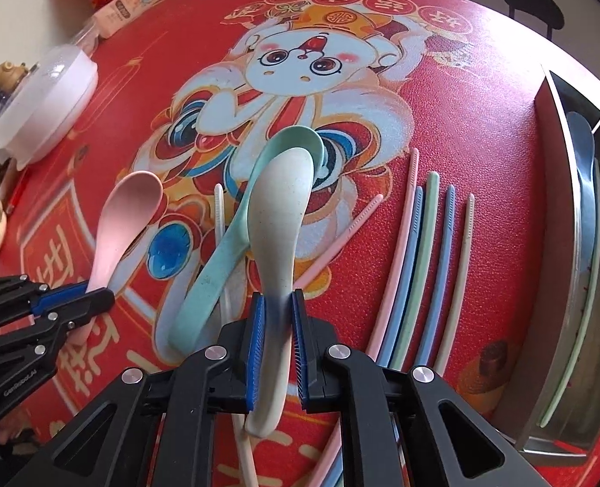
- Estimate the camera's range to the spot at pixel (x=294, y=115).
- Approximately 177 mm.
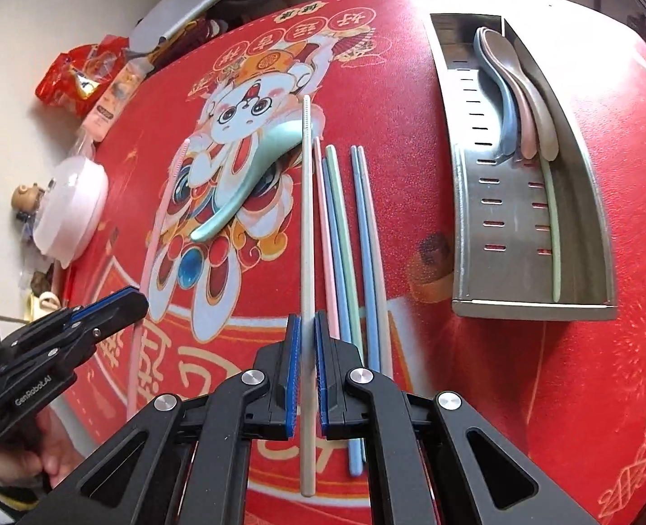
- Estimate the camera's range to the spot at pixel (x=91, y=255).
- Approximately 349 mm.
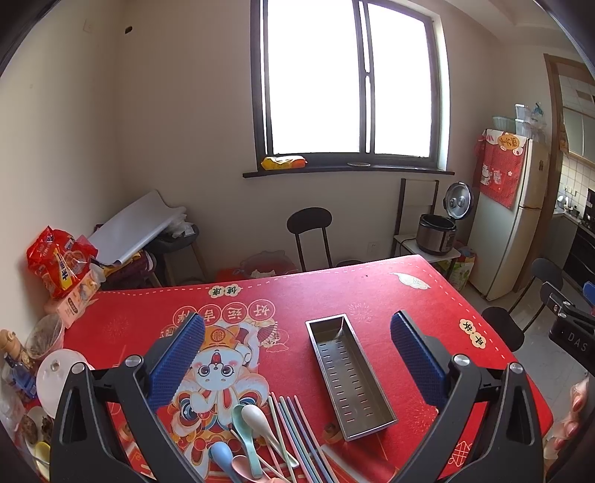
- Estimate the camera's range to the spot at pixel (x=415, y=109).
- Approximately 1318 mm.
